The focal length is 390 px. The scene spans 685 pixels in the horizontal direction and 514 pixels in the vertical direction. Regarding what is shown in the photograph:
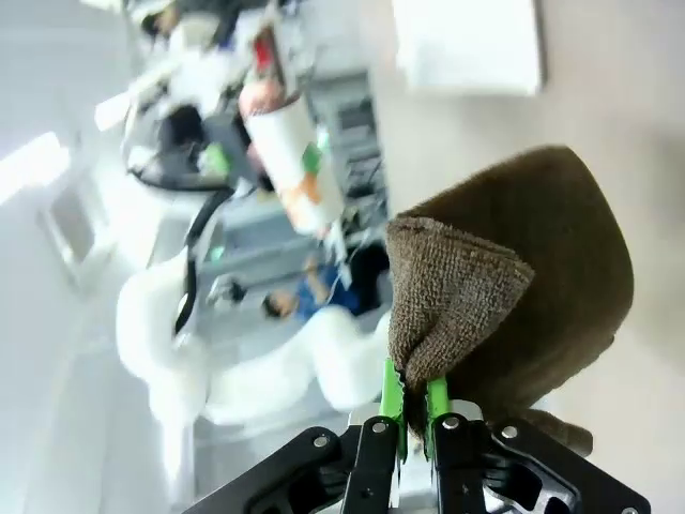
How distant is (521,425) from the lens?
95 mm

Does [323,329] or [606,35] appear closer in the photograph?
[606,35]

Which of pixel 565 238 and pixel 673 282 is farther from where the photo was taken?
pixel 673 282

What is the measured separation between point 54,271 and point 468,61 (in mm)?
2612

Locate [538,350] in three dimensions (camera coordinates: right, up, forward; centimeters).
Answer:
(7.6, -3.1, 13.2)

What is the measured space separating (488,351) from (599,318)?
0.161ft

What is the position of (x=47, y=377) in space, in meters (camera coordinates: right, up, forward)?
(-1.604, -0.600, 1.691)

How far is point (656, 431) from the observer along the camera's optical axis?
222mm

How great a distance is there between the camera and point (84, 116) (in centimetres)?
278.5

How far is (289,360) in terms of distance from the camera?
0.734m

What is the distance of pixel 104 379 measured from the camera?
2.270 m

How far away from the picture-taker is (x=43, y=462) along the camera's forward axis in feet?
4.509

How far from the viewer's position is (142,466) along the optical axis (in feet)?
7.475

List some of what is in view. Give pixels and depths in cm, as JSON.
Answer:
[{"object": "brown cloth", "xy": [514, 290], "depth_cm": 11.6}]

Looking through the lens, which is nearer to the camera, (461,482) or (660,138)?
(461,482)

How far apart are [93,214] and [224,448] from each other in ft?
7.463

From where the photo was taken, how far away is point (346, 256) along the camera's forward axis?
2.353m

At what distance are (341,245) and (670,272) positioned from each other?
214.6 cm
